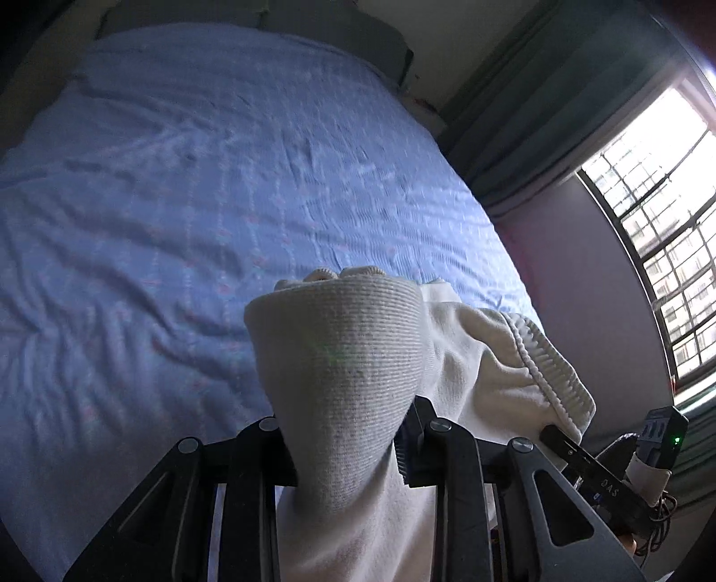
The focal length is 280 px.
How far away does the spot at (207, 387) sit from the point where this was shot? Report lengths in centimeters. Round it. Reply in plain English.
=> Around 28 cm.
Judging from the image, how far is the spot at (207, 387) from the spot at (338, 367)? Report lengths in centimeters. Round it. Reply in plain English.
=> roughly 28 cm
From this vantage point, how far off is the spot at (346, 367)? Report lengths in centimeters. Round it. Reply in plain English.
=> I'd say 7 cm.
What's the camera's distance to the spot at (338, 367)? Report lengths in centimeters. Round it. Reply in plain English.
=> 7 cm or so.
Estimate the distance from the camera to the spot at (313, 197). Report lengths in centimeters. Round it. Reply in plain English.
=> The camera is 49 cm from the spot at (313, 197).
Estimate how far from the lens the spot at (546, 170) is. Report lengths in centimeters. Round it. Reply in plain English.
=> Estimated at 112 cm.
